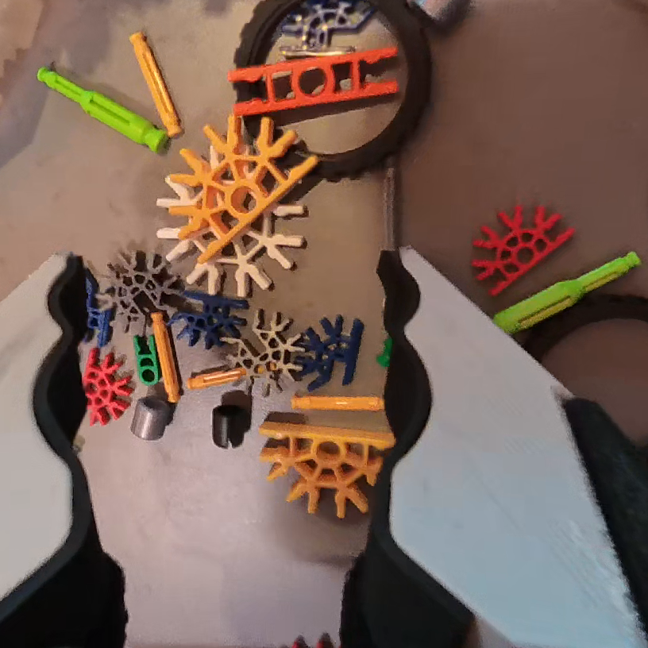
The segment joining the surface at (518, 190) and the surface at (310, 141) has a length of 5.0 cm.
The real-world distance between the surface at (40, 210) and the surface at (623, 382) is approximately 15.6 cm.
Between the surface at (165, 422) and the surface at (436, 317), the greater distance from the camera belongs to the surface at (165, 422).
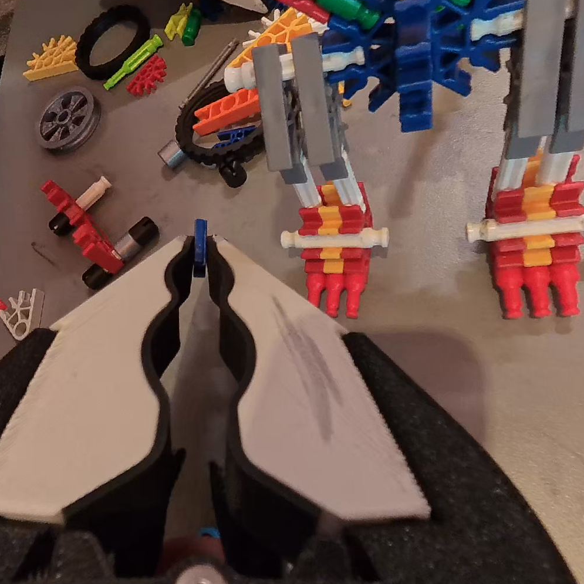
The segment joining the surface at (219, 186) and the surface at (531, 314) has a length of 11.7 cm.
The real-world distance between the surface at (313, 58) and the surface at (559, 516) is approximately 12.5 cm.
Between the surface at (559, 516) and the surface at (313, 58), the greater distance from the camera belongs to the surface at (559, 516).
